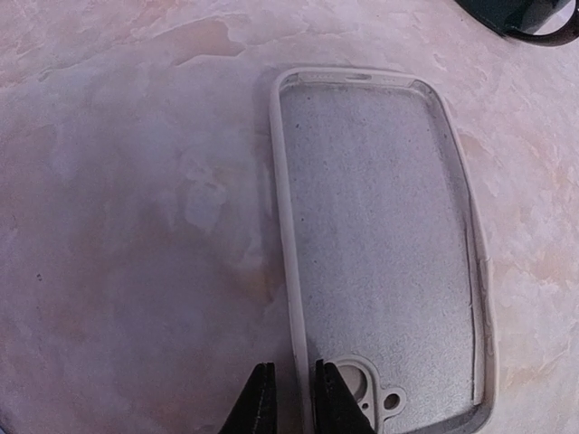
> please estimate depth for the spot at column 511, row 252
4.8 in
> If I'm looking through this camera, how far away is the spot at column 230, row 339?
3.9 in
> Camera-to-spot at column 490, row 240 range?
4.8 in
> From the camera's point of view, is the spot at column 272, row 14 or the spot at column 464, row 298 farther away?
the spot at column 272, row 14
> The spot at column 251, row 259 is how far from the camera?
4.2 in
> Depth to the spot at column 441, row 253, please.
4.5 in
